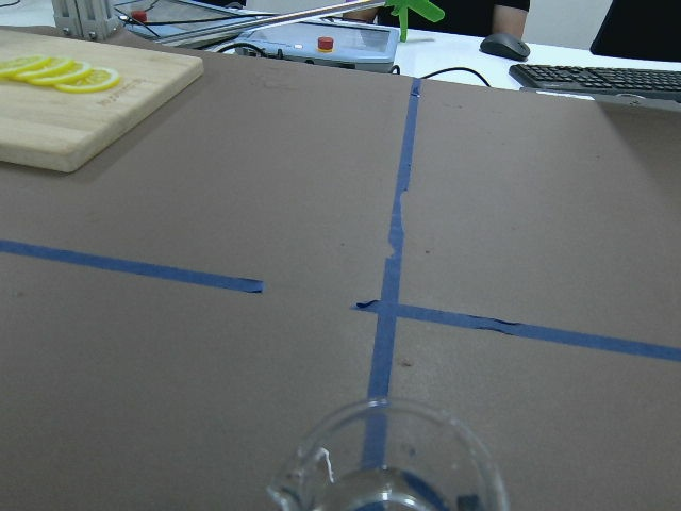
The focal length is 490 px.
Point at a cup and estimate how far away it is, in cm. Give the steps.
Location: (381, 455)
Edge pixels: (294, 454), (487, 454)
Apparent size = 487 − 294 = 193 px
Real size ≈ 8.1 cm
Depth = focal length × real size ÷ apparent size = 490 × 8.1 ÷ 193 = 20.6 cm
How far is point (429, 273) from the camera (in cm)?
30.1
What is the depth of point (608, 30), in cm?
58.1
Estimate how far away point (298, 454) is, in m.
0.200
